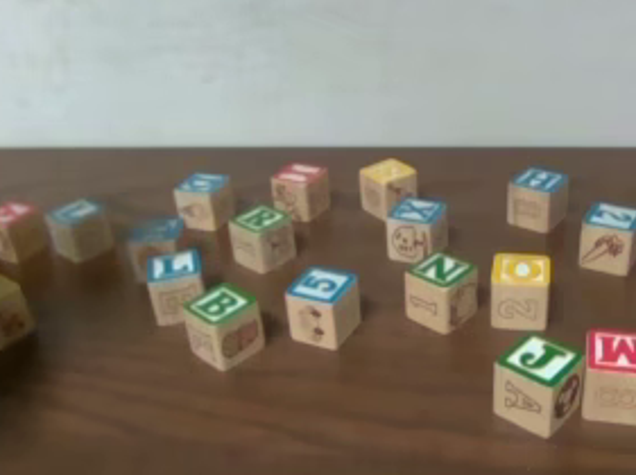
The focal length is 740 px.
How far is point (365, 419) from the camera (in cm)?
34.9
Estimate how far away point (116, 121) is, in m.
0.668
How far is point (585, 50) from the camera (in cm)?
56.2
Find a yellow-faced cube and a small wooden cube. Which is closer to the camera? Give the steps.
Yellow-faced cube: pixel (523, 270), depth: about 39.2 cm
Small wooden cube: pixel (537, 367), depth: about 32.4 cm
Depths: 32.4 < 39.2
Closer: small wooden cube
